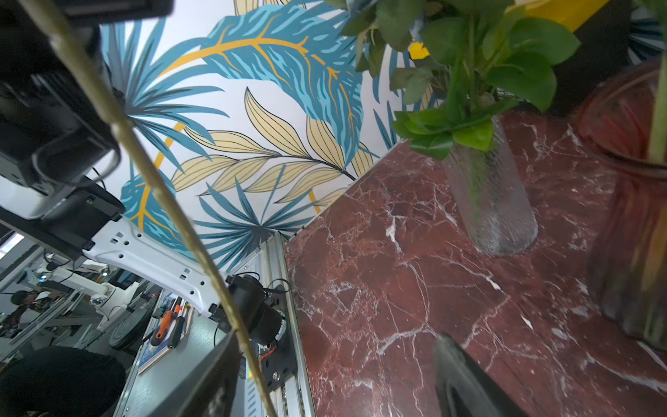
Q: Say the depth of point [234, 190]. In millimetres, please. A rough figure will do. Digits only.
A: 687
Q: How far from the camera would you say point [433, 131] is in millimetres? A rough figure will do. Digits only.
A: 252
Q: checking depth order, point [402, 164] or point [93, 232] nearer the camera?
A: point [93, 232]
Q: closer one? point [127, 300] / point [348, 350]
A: point [348, 350]
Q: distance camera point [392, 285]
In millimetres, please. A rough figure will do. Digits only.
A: 424
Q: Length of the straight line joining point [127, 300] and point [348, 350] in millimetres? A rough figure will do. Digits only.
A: 1198
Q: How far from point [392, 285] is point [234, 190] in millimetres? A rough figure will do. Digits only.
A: 487
